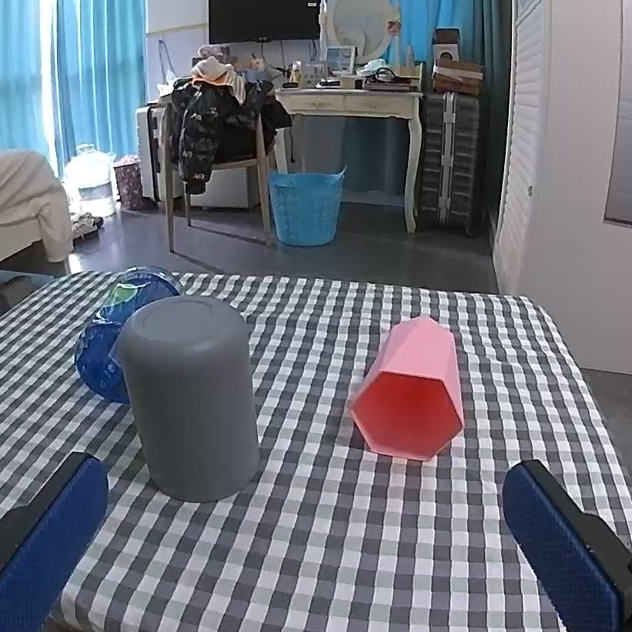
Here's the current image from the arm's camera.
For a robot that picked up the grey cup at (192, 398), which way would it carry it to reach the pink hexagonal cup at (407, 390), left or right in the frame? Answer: right
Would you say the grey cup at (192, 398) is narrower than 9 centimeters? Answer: Yes.
